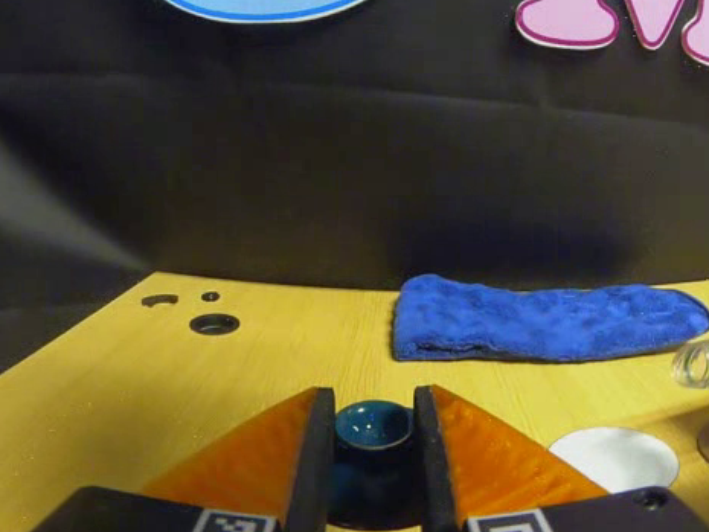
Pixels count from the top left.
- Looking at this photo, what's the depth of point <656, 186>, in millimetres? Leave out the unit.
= 470
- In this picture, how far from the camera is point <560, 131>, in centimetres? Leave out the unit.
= 44.3
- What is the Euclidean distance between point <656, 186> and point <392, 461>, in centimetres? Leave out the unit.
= 50.5
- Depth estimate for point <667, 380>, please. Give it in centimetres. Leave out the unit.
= 35.9
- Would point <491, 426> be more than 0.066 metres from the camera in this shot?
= yes
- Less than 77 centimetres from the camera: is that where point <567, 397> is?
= yes
